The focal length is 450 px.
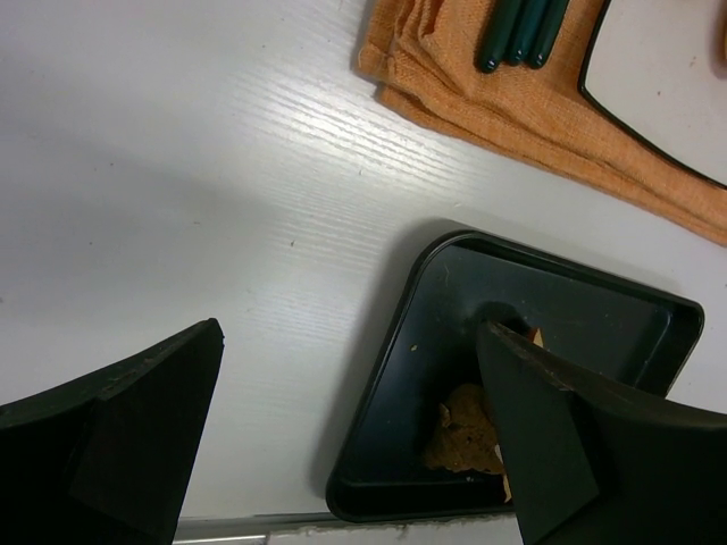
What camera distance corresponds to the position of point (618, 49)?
27.8 cm

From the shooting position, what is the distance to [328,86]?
0.240 metres

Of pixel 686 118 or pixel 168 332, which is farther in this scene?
pixel 686 118

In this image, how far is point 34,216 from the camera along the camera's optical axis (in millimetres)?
210

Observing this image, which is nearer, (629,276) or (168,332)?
(168,332)

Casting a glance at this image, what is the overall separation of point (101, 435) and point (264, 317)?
0.193 m

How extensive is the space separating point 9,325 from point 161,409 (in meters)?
0.176

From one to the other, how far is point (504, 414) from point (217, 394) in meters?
0.213

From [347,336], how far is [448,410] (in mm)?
99

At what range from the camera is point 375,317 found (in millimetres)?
307

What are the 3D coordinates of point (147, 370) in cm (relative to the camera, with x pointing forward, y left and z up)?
(10.0, 5.0, -2.2)

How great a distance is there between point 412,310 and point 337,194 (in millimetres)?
102

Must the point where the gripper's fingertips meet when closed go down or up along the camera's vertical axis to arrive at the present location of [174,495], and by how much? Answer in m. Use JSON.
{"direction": "down", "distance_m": 0.039}

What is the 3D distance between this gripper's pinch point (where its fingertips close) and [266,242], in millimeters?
126

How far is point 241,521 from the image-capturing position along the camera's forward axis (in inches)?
12.92

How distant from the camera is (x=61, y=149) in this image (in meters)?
0.205

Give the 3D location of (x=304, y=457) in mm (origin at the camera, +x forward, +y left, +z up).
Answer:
(329, 47, -137)

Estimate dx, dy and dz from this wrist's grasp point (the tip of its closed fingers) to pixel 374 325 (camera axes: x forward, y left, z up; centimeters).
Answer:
(16.0, -1.1, -1.8)

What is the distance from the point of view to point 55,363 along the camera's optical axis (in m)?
0.238

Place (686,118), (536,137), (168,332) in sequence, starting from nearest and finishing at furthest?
(168,332) → (536,137) → (686,118)

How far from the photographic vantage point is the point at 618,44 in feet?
0.907

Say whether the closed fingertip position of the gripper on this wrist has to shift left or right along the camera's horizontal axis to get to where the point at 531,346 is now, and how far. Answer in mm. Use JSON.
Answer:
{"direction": "right", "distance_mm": 50}

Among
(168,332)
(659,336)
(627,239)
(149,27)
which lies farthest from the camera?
(659,336)

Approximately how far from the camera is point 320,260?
276 mm

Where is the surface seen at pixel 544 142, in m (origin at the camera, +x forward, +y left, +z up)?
(0.296, -0.118, 0.087)

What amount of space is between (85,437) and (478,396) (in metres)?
0.292

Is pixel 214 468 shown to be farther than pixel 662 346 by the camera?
No
